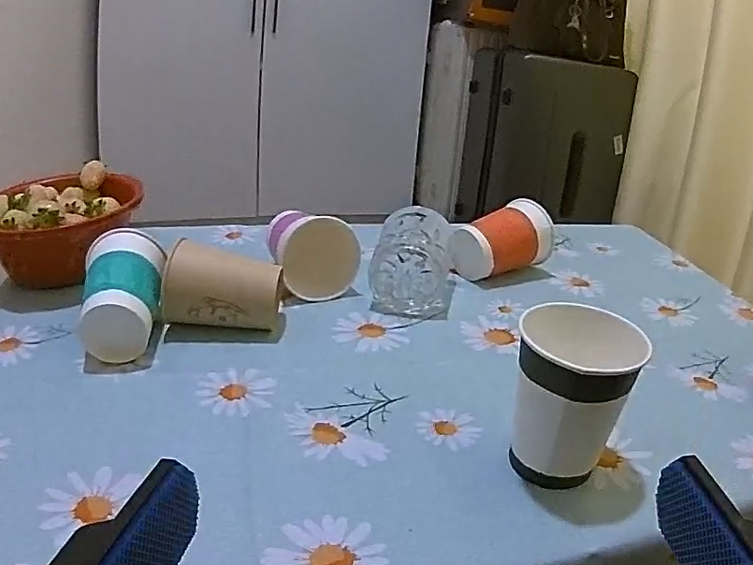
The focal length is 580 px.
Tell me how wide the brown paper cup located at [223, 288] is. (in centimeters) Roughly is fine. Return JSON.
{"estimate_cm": 6}
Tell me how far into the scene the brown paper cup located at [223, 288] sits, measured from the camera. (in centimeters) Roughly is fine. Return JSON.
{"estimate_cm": 41}
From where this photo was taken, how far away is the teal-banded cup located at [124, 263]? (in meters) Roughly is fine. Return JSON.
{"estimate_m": 0.39}
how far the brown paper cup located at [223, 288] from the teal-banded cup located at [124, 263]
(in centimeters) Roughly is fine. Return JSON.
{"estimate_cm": 8}
